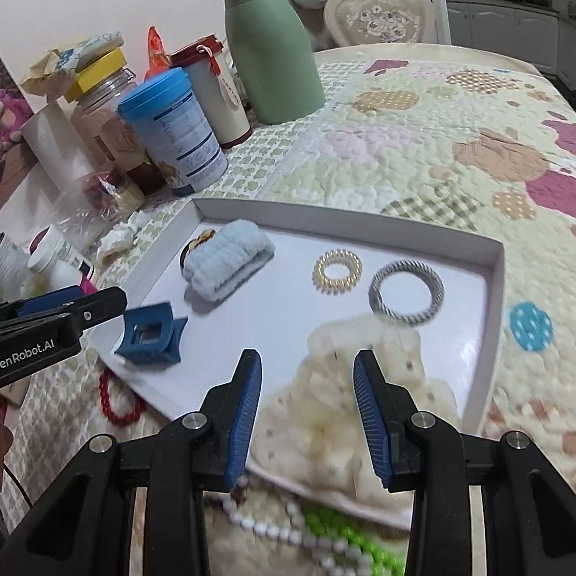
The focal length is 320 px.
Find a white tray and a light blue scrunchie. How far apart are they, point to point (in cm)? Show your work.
White tray: pixel (351, 218), depth ≈ 27.9 cm
Light blue scrunchie: pixel (227, 259), depth ≈ 27.9 cm
Difference in the image plane ≈ 11.7 cm
Depth difference = 27.9 − 27.9 = 0.0 cm
Total distance = √(difference in the image plane² + depth difference²) = √(11.7² + 0.0²) = 11.7 cm
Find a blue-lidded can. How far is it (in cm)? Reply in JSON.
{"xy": [172, 135], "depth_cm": 36.6}
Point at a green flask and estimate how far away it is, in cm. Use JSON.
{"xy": [271, 46], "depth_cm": 39.8}
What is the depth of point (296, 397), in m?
0.194
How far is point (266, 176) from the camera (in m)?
0.409
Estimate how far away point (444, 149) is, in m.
0.350
